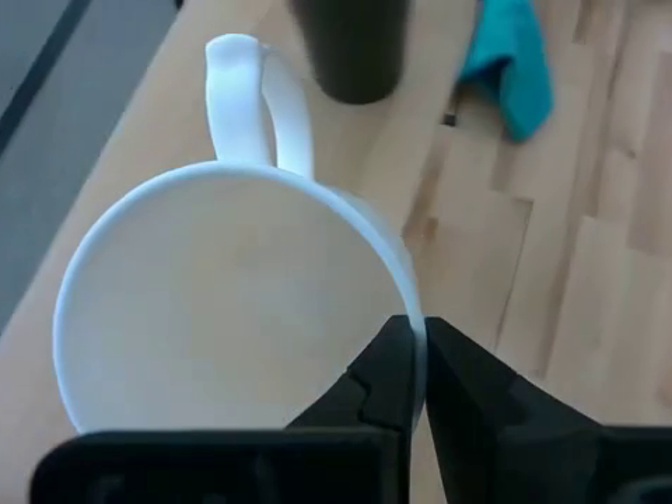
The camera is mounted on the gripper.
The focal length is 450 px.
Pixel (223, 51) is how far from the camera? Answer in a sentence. The range from the camera to pixel (223, 51) is 112 millimeters.
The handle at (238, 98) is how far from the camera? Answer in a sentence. The range from the camera to the handle at (238, 98) is 111 millimeters.
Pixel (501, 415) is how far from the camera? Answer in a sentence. The range from the camera to pixel (501, 415) is 59 millimeters.
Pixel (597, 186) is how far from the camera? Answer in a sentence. The range from the camera to pixel (597, 186) is 401 millimeters.
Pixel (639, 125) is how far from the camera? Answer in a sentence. The range from the camera to pixel (639, 125) is 413 millimeters.
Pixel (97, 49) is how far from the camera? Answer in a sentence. The range from the camera to pixel (97, 49) is 1613 millimeters.
